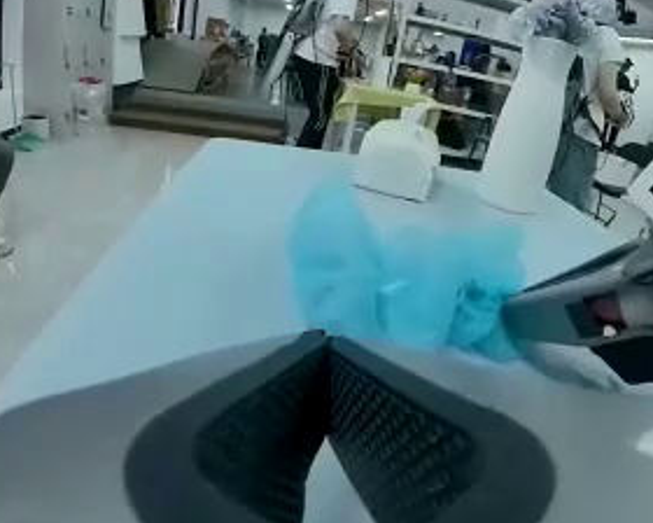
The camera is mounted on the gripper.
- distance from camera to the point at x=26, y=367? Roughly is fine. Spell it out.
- One hundred forty-eight millimetres.
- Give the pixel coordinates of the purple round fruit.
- No purple round fruit visible.
